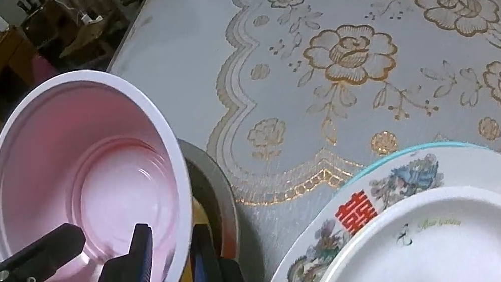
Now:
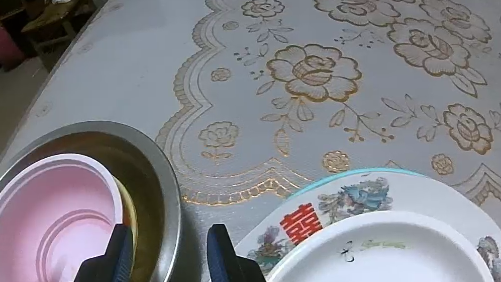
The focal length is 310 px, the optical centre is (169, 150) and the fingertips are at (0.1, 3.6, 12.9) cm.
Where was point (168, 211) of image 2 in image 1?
[224, 217]
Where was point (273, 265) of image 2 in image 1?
[333, 258]
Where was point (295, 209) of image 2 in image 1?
[348, 198]
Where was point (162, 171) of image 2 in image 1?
[213, 181]
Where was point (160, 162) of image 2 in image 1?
[210, 172]
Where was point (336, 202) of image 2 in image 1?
[388, 186]
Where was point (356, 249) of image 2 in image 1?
[412, 231]
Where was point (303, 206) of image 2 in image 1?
[356, 195]
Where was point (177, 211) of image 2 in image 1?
[233, 216]
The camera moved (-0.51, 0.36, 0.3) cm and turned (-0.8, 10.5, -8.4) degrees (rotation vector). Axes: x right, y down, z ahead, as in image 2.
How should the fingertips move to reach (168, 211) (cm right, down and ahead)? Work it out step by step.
In image 1: (224, 217)
Lens distortion: too large to triangulate
Depth: about 16.1 cm
Right of the camera = (x - centre x) * depth / focal length = (168 - 169) * 16.1 / 310 = -0.1 cm
Down from the camera = (y - centre y) * depth / focal length = (211 - 150) * 16.1 / 310 = 3.2 cm
From the fingertips = (right, down, depth) - fingertips = (-0.1, 3.2, 16.1) - (0.1, 3.6, 12.9) = (-0.2, -0.4, 3.2) cm
Would closing now pinch that exact spot? no
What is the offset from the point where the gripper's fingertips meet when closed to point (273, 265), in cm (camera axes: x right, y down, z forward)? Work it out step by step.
In image 1: (333, 258)
Lens distortion: too large to triangulate
Depth: about 14.6 cm
Right of the camera: about 5.4 cm
Down from the camera: about 5.9 cm
From the fingertips = (right, down, depth) - fingertips = (5.4, 5.9, 14.6) - (0.1, 3.6, 12.9) = (5.3, 2.3, 1.7) cm
Would closing now pinch that exact spot? no
